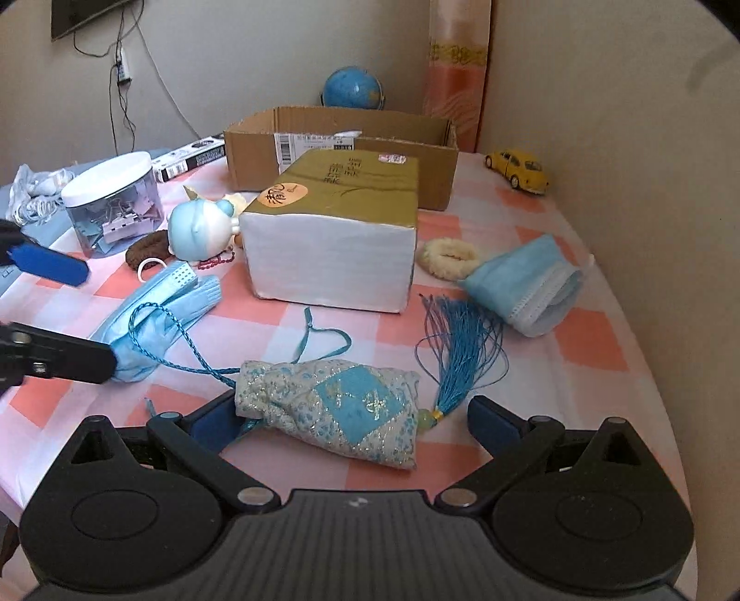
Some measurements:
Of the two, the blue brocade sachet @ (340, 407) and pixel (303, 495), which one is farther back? the blue brocade sachet @ (340, 407)
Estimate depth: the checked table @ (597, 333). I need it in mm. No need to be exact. 194 mm
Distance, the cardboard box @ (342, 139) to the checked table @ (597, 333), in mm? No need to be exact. 258 mm
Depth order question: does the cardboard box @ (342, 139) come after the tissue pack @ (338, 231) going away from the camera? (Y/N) Y
